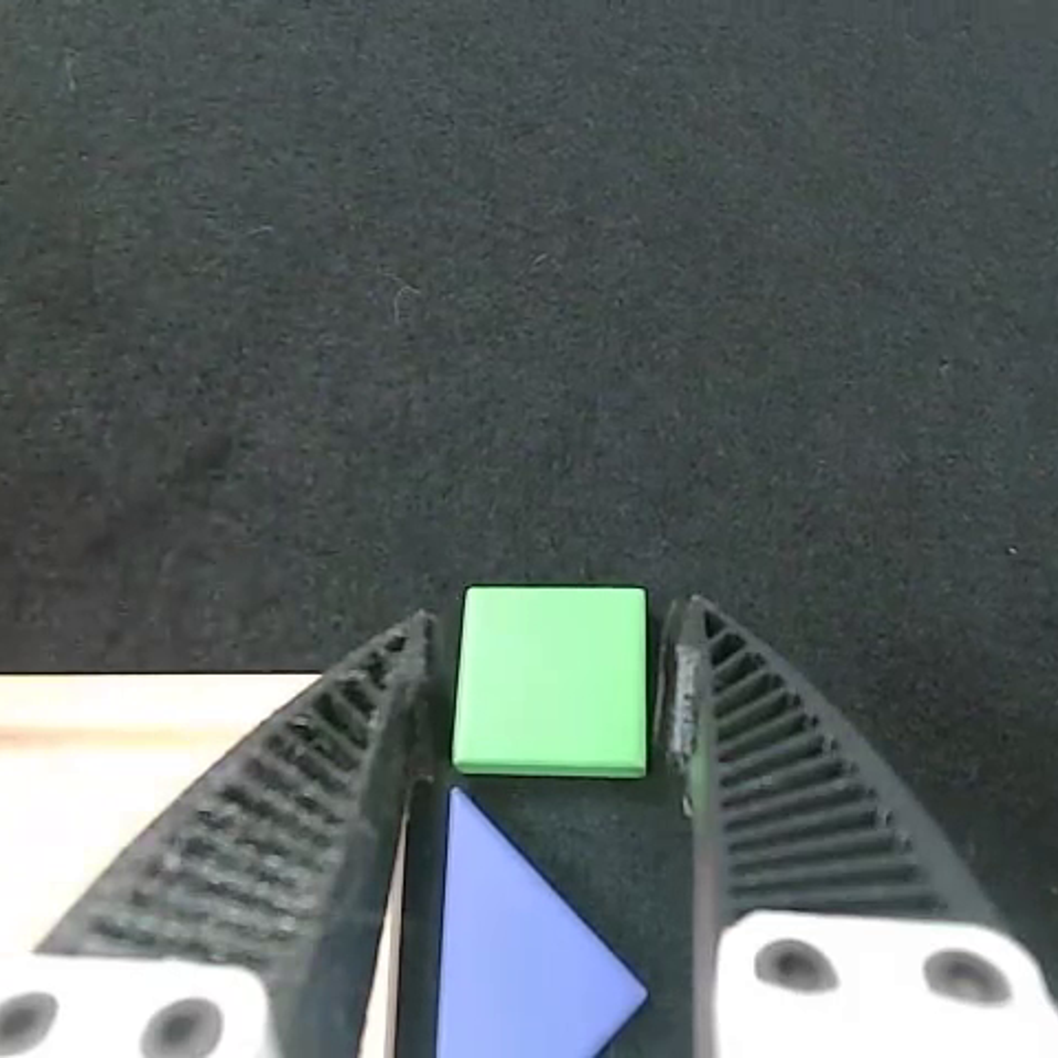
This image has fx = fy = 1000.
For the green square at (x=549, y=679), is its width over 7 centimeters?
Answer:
No.
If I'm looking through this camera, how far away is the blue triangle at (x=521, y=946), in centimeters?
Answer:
17.1 centimeters.
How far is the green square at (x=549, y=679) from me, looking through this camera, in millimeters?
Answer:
186 millimeters.
